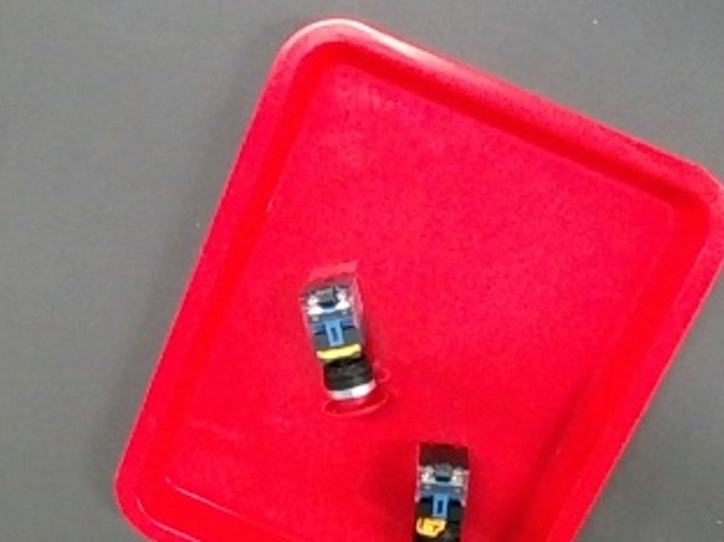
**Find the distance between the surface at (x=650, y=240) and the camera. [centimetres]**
Relative to the camera, the surface at (x=650, y=240) sits at a depth of 52.0 centimetres.

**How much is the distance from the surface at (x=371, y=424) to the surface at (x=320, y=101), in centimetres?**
The surface at (x=371, y=424) and the surface at (x=320, y=101) sit about 19.6 centimetres from each other.

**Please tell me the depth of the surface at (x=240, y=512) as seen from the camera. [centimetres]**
From where the picture was taken, the surface at (x=240, y=512) is about 56.8 centimetres away.

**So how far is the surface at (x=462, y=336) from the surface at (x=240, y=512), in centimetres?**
As the crow flies, the surface at (x=462, y=336) to the surface at (x=240, y=512) is 18.1 centimetres.

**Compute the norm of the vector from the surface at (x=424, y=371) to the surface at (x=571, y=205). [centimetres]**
In the real scene, the surface at (x=424, y=371) and the surface at (x=571, y=205) are separated by 12.9 centimetres, point to point.

